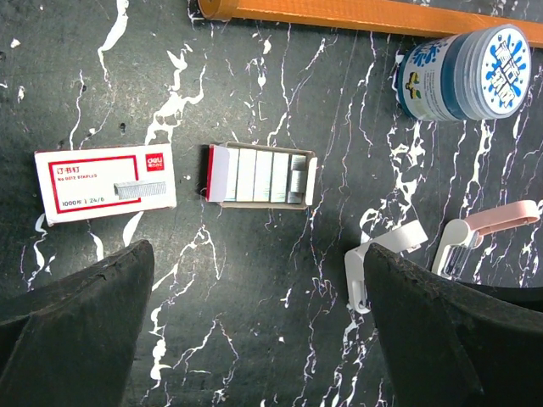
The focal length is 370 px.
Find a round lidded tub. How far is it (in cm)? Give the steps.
Position in the image: (466, 71)
Edges: (454, 36), (473, 120)
Apparent size = √((473 - 454)² + (120 - 36)²) = 86 px
Physical size ≈ 6.2 cm
Distance = focal length · physical size / apparent size = 370 · 6.2 / 86 = 26.7 cm
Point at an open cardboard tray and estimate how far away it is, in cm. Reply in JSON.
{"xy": [214, 174], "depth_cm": 22.7}
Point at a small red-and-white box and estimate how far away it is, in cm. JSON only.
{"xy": [105, 181], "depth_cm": 19.6}
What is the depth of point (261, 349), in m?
0.286
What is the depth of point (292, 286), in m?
0.289
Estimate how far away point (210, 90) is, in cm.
23.1
